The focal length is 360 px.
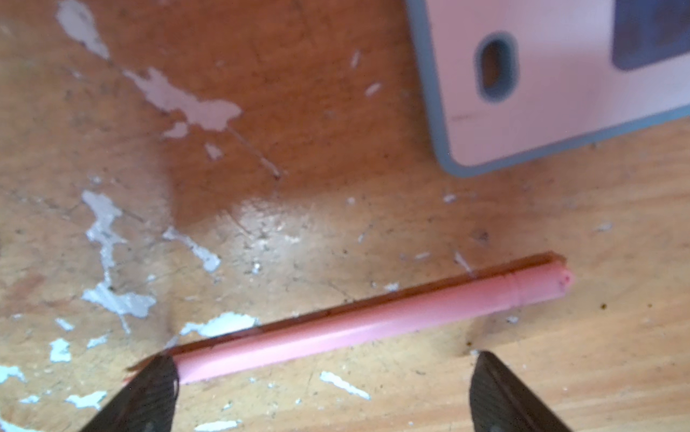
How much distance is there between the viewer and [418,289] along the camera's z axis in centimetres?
9.3

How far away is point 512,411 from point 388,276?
0.116ft

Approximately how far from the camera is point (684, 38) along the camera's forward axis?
0.059 metres

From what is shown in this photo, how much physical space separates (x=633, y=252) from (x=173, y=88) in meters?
0.105

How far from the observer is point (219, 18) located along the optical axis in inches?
2.20

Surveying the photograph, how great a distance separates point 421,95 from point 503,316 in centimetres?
6.2

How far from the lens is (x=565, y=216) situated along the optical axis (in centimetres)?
8.2

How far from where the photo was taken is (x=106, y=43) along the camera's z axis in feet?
0.188

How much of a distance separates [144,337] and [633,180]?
12.2 centimetres

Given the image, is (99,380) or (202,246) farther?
(99,380)

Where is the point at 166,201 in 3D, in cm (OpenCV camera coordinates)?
(-3.8, -0.3, 7.6)

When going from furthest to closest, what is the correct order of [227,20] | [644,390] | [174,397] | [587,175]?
[644,390], [174,397], [587,175], [227,20]

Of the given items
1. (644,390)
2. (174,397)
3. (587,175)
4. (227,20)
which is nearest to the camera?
(227,20)

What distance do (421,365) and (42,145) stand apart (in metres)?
0.105

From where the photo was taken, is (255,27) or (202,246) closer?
(255,27)

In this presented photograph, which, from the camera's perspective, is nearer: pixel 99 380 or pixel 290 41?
pixel 290 41

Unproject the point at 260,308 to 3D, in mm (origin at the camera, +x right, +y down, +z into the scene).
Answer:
(-22, 21, 95)

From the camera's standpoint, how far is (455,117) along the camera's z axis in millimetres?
64

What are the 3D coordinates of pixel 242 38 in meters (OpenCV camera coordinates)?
(-0.017, -0.028, 0.058)

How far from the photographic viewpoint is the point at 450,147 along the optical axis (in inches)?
2.65

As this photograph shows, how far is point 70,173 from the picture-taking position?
0.071 meters

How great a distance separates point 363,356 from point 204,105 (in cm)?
7.6

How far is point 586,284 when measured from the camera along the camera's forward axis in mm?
94
